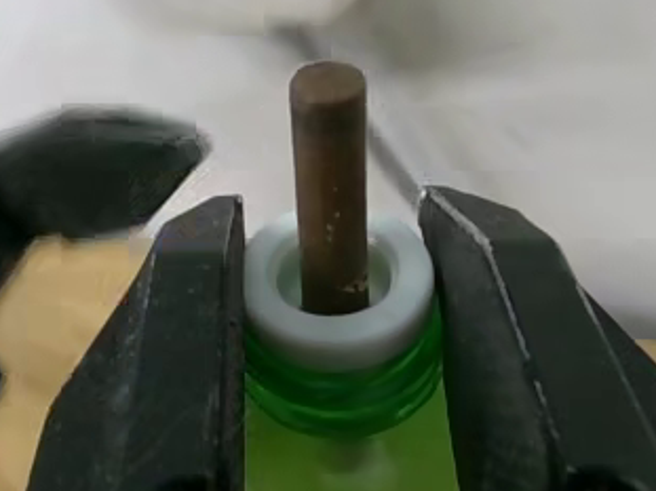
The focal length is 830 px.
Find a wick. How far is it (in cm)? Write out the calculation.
Pixel: (328, 184)
Opposite edges: (327, 62), (330, 312)
Apparent span = √((330 - 327)² + (312 - 62)²) = 250 px
True span ≈ 2.6 cm
Depth = focal length × true span / apparent span = 830 × 2.6 / 250 = 8.6 cm
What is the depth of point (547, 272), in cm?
7.6
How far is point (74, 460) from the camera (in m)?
0.06
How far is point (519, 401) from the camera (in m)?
0.07
